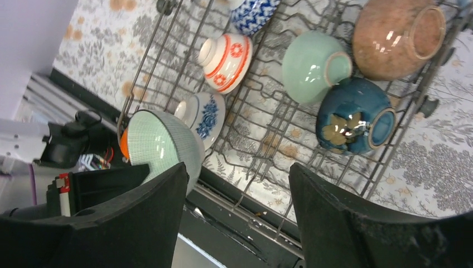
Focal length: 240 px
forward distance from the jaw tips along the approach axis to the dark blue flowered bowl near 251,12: 13 inches
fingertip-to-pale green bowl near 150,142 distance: 7 inches
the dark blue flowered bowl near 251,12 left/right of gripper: right
